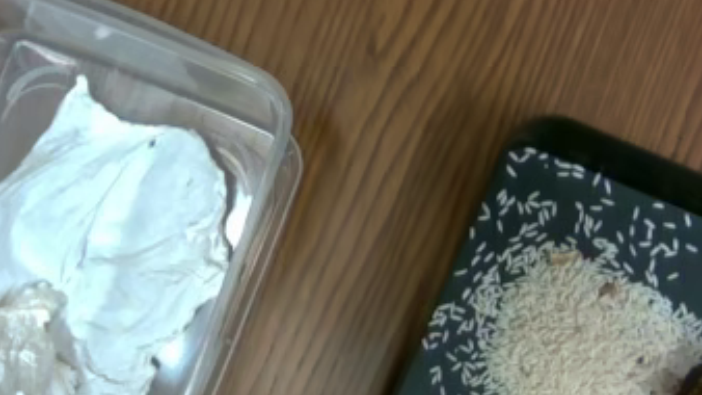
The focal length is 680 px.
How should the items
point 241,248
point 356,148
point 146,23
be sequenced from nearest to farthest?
point 146,23
point 241,248
point 356,148

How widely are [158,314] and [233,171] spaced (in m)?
0.086

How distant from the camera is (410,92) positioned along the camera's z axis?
372mm

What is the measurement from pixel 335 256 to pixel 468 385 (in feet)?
0.322

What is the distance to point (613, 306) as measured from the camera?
363 mm

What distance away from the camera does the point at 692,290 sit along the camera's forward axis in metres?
0.364

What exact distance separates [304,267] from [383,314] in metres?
0.050

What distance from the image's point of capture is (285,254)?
367mm

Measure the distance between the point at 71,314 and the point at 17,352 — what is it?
4.0cm

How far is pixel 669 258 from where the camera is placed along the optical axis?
36.4 cm

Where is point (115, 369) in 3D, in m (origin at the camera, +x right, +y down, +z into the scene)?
(-0.127, 0.092, 0.347)

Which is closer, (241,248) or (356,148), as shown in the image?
(241,248)

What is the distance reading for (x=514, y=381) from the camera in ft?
1.183

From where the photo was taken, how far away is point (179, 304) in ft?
1.138

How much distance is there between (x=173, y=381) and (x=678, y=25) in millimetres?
329

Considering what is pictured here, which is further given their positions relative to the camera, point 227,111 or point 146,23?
point 227,111

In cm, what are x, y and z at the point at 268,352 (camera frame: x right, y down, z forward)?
(-4.5, 8.5, 36.4)

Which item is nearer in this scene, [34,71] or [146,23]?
[146,23]

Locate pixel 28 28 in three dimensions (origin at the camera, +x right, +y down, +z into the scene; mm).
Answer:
(-170, -89, 343)

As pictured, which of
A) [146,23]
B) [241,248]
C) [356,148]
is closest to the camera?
[146,23]

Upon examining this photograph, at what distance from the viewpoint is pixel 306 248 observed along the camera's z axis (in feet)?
1.204

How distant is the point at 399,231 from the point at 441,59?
95 mm

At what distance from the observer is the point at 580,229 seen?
1.196 ft
